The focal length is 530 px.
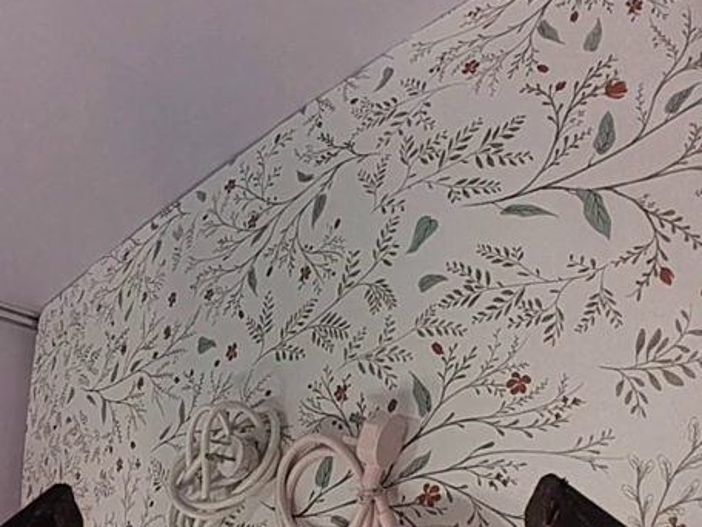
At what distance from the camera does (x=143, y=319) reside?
0.612m

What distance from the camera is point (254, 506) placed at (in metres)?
0.401

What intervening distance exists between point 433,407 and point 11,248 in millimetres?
709

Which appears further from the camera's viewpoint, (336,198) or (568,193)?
(336,198)

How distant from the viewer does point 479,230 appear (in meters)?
0.352

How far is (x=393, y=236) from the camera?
401mm

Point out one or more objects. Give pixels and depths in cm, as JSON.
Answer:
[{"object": "pink plug", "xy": [382, 436], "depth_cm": 31.3}, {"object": "white coil", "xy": [219, 456], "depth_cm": 44.0}]

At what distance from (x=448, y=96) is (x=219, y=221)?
289 millimetres

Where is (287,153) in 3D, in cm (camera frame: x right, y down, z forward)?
(-6.4, -11.2, 52.3)

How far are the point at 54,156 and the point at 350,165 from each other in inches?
14.25

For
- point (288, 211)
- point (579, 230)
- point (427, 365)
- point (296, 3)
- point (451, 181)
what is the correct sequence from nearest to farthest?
point (579, 230)
point (427, 365)
point (451, 181)
point (296, 3)
point (288, 211)

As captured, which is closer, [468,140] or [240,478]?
[468,140]

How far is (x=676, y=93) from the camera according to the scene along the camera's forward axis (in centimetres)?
28.1

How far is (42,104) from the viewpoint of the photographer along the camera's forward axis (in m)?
0.470

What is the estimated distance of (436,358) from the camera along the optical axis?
343 millimetres

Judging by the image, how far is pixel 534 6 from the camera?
14.71 inches

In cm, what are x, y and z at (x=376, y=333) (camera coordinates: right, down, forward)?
(1.9, 5.1, 38.2)

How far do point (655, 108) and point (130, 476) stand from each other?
2.006ft
